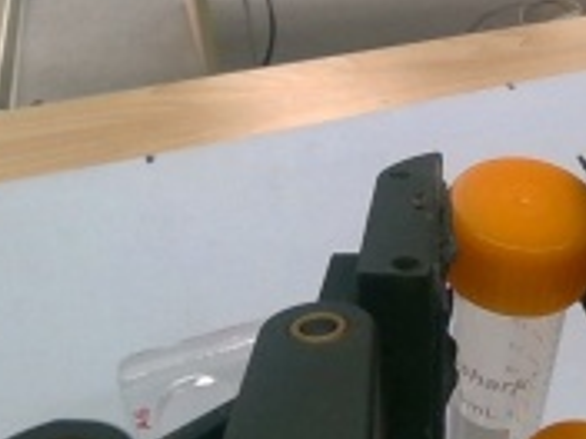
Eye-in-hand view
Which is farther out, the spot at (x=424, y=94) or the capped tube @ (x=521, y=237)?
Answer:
the spot at (x=424, y=94)
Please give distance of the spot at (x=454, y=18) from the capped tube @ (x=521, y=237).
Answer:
198 cm
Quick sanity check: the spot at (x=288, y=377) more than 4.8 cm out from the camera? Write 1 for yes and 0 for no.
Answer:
1
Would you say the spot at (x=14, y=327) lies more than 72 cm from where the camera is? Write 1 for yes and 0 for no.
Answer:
0
